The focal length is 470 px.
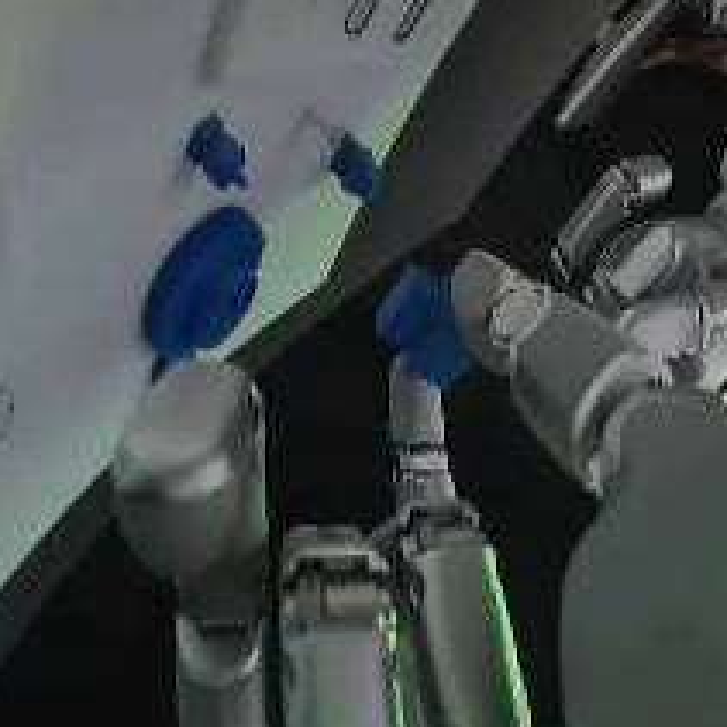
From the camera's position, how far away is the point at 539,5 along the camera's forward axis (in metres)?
0.300

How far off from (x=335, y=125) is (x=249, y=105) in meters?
0.070

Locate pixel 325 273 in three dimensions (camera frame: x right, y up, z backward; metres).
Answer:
(-0.030, 0.055, -0.367)

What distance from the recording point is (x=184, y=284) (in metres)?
0.182

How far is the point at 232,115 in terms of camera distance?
0.163 meters

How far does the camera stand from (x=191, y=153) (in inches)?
6.16

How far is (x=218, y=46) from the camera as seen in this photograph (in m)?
0.132

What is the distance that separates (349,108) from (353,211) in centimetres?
10.2

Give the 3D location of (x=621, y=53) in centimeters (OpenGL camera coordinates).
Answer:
(68.0, 77.3, -113.2)

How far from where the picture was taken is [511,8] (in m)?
0.273

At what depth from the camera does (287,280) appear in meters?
0.312

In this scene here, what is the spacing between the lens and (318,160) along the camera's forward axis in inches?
9.34

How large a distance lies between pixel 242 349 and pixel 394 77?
0.550ft

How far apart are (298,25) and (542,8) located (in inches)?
10.14

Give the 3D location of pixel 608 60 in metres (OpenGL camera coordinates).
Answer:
(0.642, 0.750, -1.147)

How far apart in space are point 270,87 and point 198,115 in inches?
1.24

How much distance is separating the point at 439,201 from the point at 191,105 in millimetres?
415

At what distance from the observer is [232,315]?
212 millimetres
